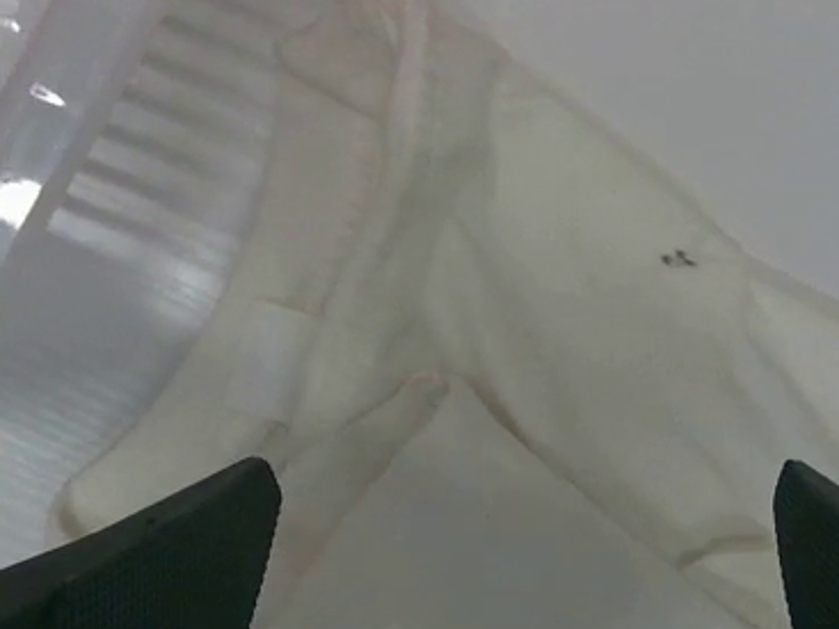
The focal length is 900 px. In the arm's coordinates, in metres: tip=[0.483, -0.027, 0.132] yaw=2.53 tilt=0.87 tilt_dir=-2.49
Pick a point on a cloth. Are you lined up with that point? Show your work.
Cloth: pixel (526, 392)
Where the gripper would land, going straight down: (405, 412)
Error right in the image ≈ 0.036 m
Error up in the image ≈ 0.006 m
Image right, in the arm's axes = (cos(yaw), sin(yaw)) = (cos(2.53), sin(2.53)) = (-0.819, 0.574)
Image up, in the arm's axes = (-sin(yaw), cos(yaw)) = (-0.574, -0.819)
Move = error right × image right + error up × image up = 0.036 × (-0.819, 0.574) + 0.006 × (-0.574, -0.819) = (-0.033, 0.016) m
Goal = tip + move = (0.483, -0.027) + (-0.033, 0.016) = (0.450, -0.011) m
Distance to move = √((-0.033)² + 0.016²) = 0.037 m
Lined up (within 0.02 m)? 0.037 ≥ 0.02, so no
